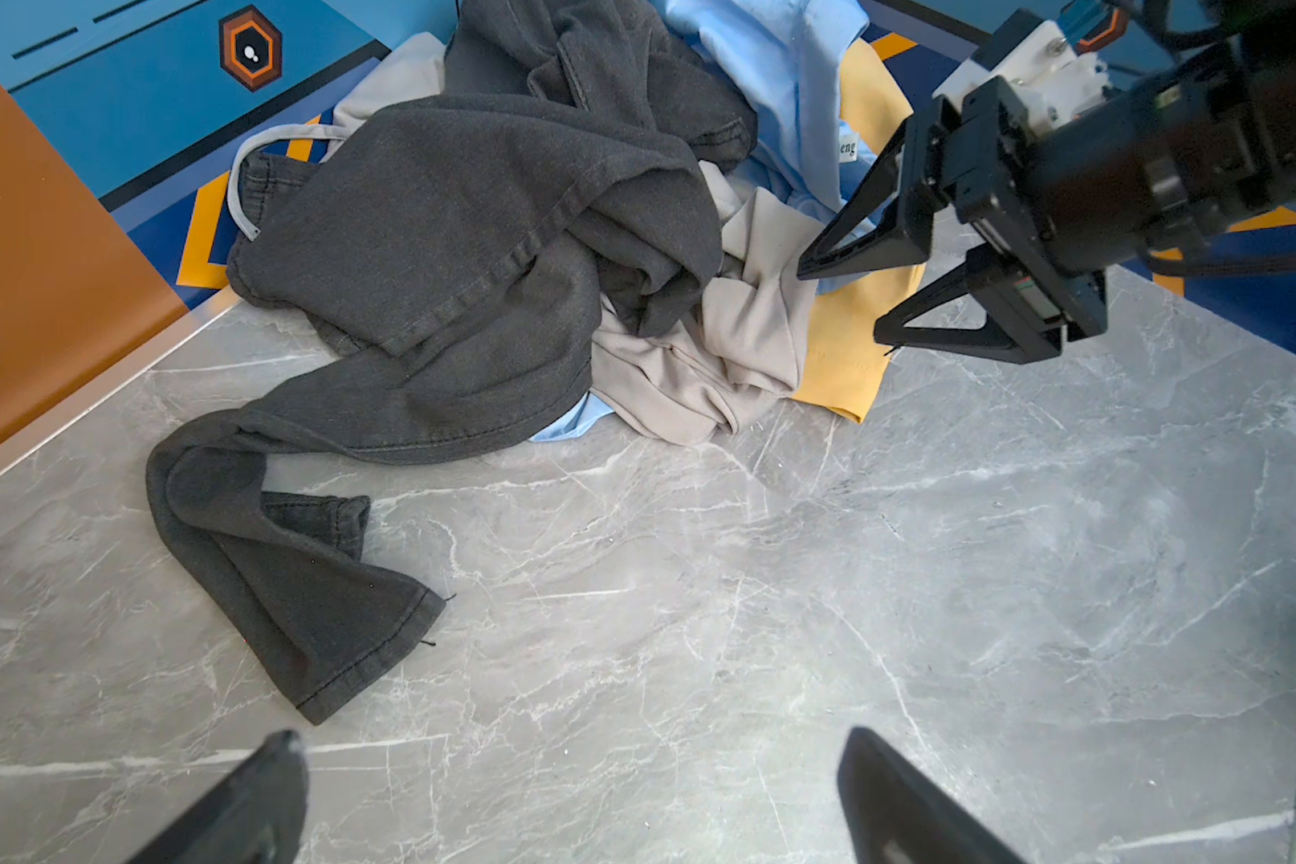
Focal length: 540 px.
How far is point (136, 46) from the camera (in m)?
0.323
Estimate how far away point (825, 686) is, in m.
0.311
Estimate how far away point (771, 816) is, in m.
0.282
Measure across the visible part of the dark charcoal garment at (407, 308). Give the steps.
Real size ≈ 40.8 cm
Edge pixels: (192, 574), (639, 24)
Size in pixels = sqrt((639 - 192)^2 + (574 - 24)^2) = 709 px
